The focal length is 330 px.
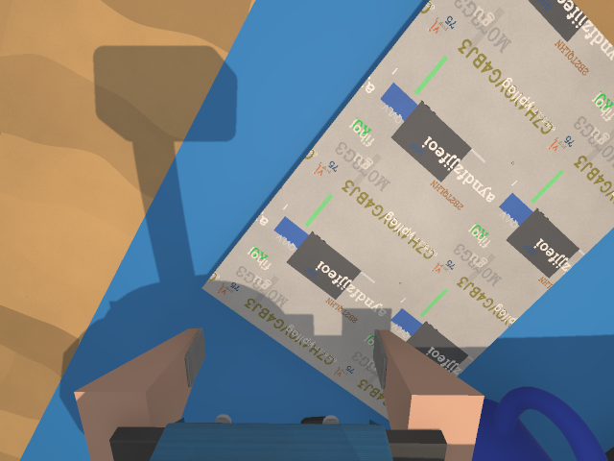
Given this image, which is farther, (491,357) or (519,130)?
(491,357)

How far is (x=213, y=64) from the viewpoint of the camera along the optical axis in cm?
15.1

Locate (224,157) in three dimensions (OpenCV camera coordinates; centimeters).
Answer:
(-4.0, -3.5, 16.1)

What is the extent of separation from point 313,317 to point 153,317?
0.087m

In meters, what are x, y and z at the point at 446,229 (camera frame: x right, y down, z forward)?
(0.068, -0.001, 0.162)

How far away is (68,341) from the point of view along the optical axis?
0.184 m

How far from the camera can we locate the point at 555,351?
0.189 meters

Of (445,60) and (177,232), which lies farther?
(177,232)

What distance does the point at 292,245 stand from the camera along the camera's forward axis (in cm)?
16.3

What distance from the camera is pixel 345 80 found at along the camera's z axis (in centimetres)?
15.3

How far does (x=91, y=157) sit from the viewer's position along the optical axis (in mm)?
161

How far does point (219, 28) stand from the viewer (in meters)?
0.148

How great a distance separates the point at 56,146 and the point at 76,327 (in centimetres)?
9.6

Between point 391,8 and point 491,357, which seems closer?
point 391,8

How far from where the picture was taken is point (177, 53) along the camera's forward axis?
0.150m

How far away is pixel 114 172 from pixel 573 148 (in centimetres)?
21.6

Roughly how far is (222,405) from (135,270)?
9.3cm
